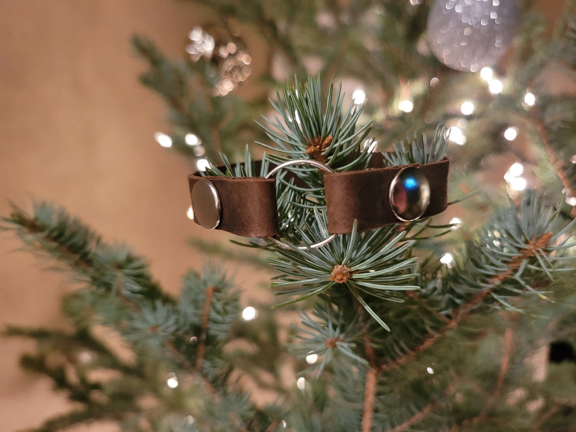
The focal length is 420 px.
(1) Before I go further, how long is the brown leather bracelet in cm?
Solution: About 6.4 cm.
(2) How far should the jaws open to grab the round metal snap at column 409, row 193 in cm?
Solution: About 1.3 cm.
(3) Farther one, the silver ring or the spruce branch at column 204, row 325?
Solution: The spruce branch.
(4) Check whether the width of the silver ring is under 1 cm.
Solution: No.
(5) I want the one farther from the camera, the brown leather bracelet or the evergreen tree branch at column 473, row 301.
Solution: The evergreen tree branch.
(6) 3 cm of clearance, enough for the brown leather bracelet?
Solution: Yes.
